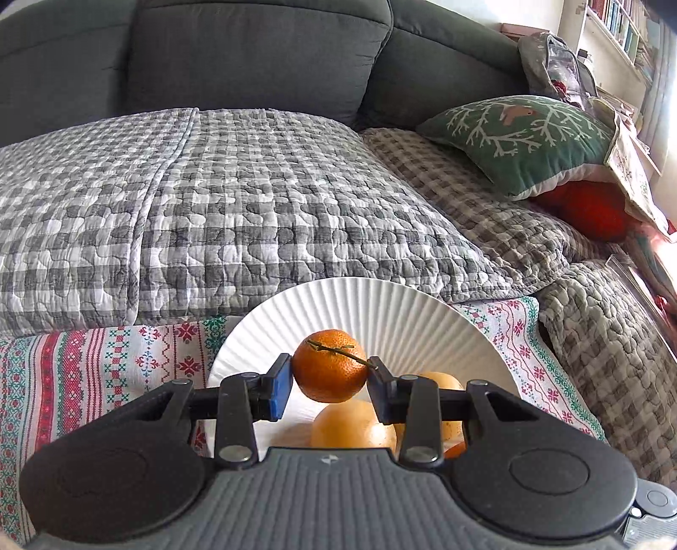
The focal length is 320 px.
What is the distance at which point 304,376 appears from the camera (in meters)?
0.136

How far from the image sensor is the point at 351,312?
241mm

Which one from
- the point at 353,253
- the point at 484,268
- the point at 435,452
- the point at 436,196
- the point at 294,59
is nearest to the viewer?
the point at 435,452

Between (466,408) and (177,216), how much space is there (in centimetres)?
25.7

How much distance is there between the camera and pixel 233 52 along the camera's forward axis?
1.613 feet

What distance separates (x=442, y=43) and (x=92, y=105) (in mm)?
863

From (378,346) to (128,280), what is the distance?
0.663 ft

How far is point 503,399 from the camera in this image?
8.1cm

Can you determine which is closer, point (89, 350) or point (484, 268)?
point (89, 350)

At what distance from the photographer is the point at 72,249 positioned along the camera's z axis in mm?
194

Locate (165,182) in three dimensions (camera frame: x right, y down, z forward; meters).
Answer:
(-0.168, -0.111, 0.281)

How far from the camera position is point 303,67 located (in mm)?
544

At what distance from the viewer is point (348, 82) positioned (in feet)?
1.944

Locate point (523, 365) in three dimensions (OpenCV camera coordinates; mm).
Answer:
(193, 75, 265)

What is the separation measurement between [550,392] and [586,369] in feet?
0.237

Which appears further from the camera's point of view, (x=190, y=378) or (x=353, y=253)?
(x=353, y=253)

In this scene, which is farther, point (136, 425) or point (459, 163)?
point (459, 163)

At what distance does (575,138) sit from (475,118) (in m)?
0.187

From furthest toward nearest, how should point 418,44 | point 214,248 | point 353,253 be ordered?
point 418,44 > point 353,253 > point 214,248

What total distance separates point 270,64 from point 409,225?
1.629 ft

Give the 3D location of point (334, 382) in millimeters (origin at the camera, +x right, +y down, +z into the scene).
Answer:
(2, 40, 132)

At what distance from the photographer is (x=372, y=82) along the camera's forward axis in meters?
0.625

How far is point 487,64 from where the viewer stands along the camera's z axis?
0.627 meters
